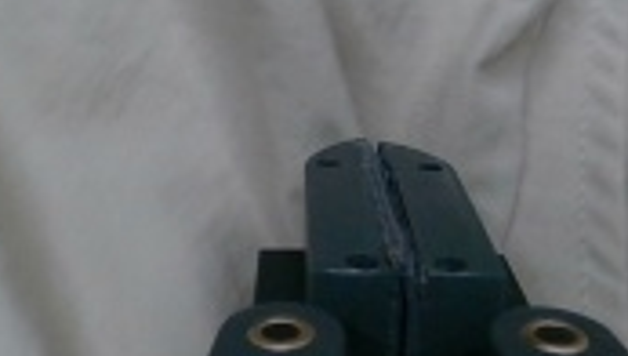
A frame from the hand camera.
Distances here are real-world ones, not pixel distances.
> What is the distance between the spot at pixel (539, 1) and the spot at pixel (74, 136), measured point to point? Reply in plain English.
Roughly 72 millimeters in a straight line.
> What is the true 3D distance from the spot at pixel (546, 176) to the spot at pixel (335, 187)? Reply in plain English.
29 millimeters
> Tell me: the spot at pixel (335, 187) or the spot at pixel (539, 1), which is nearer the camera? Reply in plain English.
The closer one is the spot at pixel (335, 187).
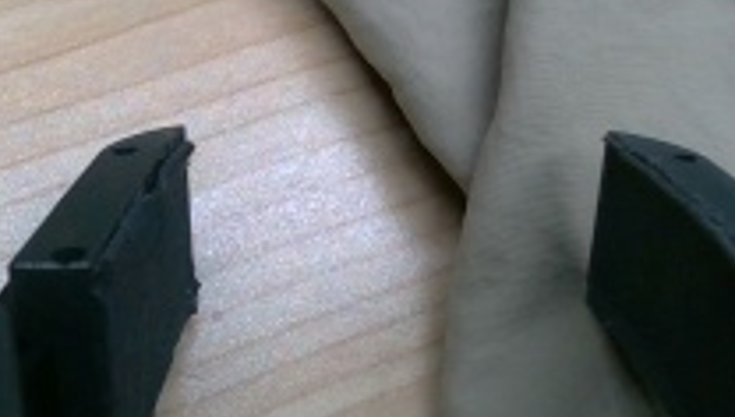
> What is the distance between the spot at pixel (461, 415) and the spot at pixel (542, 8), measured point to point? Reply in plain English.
Roughly 60 millimeters in a straight line.
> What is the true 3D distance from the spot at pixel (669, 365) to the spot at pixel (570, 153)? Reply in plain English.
33 millimeters
